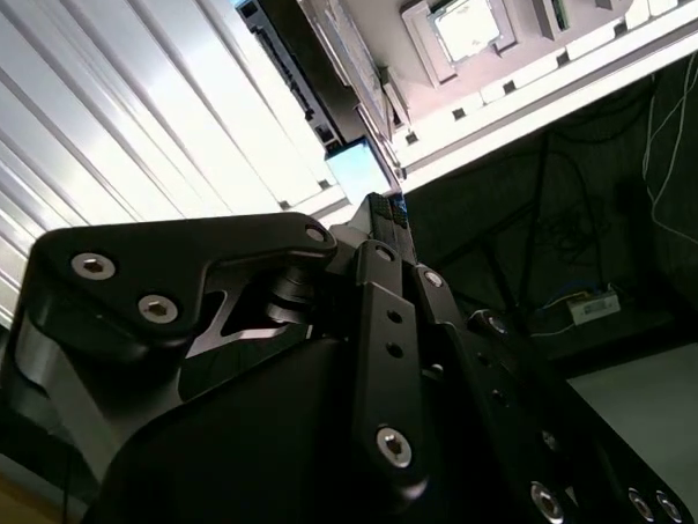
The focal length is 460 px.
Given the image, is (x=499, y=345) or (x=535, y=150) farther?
(x=535, y=150)

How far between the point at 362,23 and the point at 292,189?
5.45 inches

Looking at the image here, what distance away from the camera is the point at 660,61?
12.59 inches

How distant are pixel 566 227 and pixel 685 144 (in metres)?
0.366

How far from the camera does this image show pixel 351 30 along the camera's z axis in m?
0.266

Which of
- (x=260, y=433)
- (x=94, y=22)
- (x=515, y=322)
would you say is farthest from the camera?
(x=515, y=322)

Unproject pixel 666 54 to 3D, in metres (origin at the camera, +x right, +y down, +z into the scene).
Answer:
(0.224, -0.146, 0.317)

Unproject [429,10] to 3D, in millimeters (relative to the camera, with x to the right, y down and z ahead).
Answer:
(51, -160, 288)

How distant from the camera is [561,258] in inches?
55.77

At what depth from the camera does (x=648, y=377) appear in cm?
148.1

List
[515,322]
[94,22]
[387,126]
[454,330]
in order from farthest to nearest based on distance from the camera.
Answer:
[515,322] > [94,22] > [387,126] > [454,330]

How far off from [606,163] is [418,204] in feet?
1.715

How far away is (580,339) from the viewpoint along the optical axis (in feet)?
5.254

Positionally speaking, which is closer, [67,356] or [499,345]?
[67,356]

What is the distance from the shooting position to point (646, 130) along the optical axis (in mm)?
1195

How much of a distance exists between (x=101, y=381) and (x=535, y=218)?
1.345 meters

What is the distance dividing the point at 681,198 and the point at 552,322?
534mm

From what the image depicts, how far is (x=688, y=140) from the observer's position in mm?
1214

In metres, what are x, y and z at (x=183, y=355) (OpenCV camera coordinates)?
(-0.027, 0.015, 0.074)

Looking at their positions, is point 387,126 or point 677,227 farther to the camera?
point 677,227

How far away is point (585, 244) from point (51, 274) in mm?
1528

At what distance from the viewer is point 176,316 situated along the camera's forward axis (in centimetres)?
7.3

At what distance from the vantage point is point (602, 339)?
5.261ft
